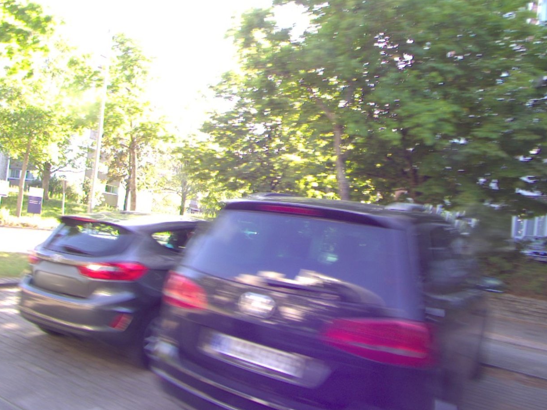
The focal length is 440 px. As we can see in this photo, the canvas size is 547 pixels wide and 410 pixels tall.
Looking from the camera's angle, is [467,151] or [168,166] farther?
[168,166]

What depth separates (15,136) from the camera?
2258 cm

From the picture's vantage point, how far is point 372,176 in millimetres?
13525

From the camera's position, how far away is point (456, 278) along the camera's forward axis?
121 inches

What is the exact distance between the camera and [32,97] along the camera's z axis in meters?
27.0

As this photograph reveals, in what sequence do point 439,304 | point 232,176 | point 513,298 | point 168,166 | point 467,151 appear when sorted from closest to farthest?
1. point 439,304
2. point 467,151
3. point 513,298
4. point 232,176
5. point 168,166

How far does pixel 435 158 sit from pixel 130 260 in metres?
7.84

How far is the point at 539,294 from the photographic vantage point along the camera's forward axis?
35.2 ft

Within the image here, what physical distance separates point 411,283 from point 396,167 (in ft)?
37.2

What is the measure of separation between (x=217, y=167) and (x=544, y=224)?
1755 centimetres

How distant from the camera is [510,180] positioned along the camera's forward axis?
9.78 m

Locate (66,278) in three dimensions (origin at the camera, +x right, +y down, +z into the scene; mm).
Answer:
(-1937, 666, 4083)

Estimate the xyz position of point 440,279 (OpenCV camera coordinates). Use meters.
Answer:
(1.01, 0.43, 2.63)

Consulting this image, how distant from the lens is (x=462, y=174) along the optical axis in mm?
12265

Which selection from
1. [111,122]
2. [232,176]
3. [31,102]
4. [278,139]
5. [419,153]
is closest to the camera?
[419,153]

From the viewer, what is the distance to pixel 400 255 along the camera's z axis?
226cm

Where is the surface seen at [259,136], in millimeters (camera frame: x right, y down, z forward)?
(-479, -2288, 15580)

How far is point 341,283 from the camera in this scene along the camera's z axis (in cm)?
229

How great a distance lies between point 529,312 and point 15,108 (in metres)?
25.1

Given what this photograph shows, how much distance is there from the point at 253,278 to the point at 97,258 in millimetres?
2151

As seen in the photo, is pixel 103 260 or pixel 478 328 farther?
pixel 103 260

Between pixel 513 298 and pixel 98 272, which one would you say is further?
pixel 513 298

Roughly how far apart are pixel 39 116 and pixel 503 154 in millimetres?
21542
